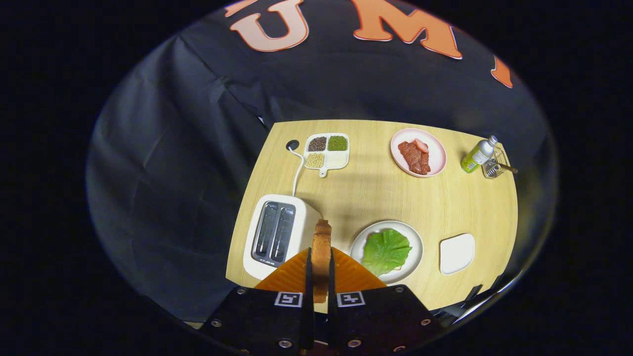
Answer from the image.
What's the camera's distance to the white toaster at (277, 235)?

312 millimetres

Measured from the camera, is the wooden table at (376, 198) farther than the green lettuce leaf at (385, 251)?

Yes

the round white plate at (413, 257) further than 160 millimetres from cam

Yes

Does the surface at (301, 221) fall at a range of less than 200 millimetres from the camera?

No

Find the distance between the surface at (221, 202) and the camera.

835 millimetres

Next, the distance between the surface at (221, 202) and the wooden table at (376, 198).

851 millimetres

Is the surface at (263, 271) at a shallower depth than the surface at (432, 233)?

Yes

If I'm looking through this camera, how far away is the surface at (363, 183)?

489 millimetres

